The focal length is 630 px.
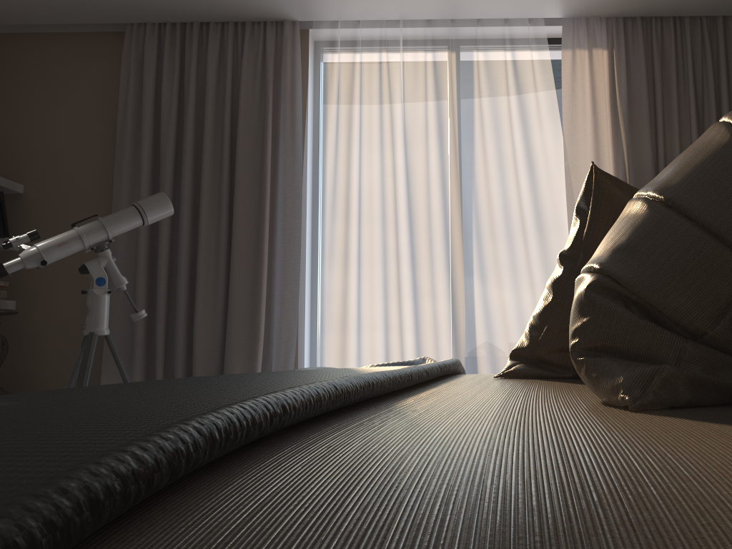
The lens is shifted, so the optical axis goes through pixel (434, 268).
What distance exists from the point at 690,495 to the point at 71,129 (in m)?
4.05

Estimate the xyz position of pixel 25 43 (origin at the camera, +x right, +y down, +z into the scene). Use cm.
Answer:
(-238, -131, 365)

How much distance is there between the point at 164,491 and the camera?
34cm

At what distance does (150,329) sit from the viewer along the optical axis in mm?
3349

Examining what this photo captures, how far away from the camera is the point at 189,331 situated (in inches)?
130

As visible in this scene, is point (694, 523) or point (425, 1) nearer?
point (694, 523)

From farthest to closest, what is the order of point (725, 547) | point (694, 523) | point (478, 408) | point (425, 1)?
point (425, 1) > point (478, 408) > point (694, 523) > point (725, 547)

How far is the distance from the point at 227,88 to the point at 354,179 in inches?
33.6

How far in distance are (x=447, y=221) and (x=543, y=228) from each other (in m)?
0.53

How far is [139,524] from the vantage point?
0.98 feet

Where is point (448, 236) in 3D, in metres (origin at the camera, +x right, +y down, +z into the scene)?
(0.07, -0.17, 3.42)

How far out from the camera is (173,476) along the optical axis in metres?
0.33

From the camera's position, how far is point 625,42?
3.57 meters

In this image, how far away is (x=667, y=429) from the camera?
18.6 inches

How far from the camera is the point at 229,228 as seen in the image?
3378 millimetres

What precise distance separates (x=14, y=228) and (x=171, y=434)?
3.89 meters

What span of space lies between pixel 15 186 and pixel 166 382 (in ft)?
10.5

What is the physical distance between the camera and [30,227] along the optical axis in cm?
352

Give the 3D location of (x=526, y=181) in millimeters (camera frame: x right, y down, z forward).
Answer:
(511, -482, 3512)

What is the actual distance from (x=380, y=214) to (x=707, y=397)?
9.54 ft

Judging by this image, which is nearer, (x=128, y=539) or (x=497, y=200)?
(x=128, y=539)

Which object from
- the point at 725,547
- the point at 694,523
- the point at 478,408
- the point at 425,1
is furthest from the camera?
the point at 425,1

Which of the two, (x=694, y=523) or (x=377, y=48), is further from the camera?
(x=377, y=48)
